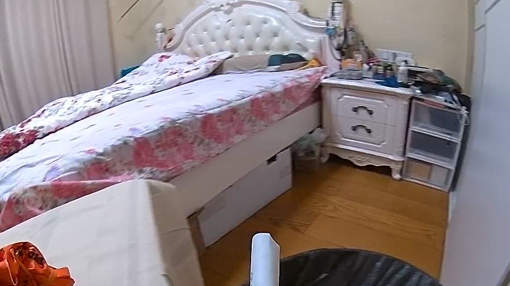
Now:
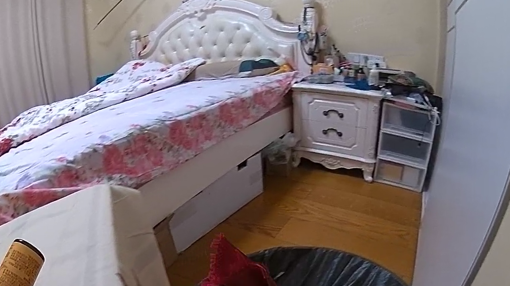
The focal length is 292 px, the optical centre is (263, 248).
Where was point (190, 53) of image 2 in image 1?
[217, 47]
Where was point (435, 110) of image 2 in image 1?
[464, 109]
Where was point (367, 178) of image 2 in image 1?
[395, 176]
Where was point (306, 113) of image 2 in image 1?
[335, 109]
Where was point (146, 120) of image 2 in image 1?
[177, 113]
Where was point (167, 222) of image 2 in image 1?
[196, 216]
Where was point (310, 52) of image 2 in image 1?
[338, 47]
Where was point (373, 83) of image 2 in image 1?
[402, 80]
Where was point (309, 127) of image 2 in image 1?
[338, 123]
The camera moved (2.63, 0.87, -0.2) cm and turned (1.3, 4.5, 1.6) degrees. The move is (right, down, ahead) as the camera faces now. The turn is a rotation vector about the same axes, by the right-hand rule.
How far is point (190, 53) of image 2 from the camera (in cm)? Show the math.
In image 1: (217, 47)
Lens distortion: too large to triangulate
Depth by eye ≈ 200.9 cm
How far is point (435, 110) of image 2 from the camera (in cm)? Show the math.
In image 1: (464, 109)
Lens distortion: too large to triangulate
Depth by eye ≈ 128.4 cm
